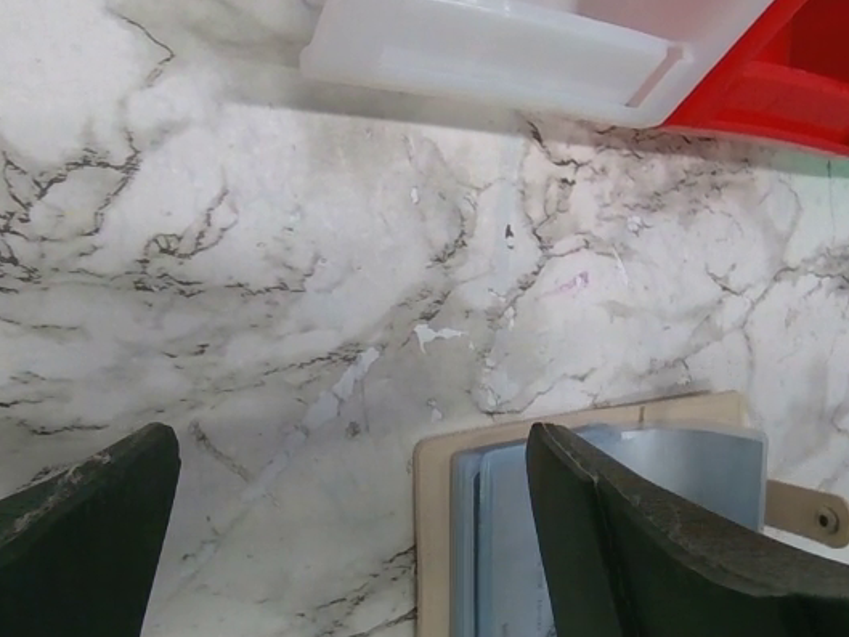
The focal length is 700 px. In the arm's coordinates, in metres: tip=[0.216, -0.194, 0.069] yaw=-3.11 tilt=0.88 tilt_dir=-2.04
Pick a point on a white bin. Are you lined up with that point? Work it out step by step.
White bin: at (578, 37)
Spot straight below the gripper: (260, 394)
Offset right in the image ≈ 0.072 m
Offset up in the image ≈ 0.095 m
Image right, in the arm's axes = (cos(yaw), sin(yaw)) = (cos(-3.11), sin(-3.11)) = (-1.000, -0.032)
Image up, in the arm's axes = (-sin(yaw), cos(yaw)) = (0.032, -1.000)
Move = offset right × image right + offset up × image up = 0.072 × (-1.000, -0.032) + 0.095 × (0.032, -1.000) = (-0.069, -0.097) m
Goal = tip + move = (0.216, -0.194) + (-0.069, -0.097) = (0.147, -0.291) m
Distance to move = √((-0.069)² + (-0.097)²) = 0.119 m
Lined up (within 0.02 m)? 0.119 ≥ 0.02, so no
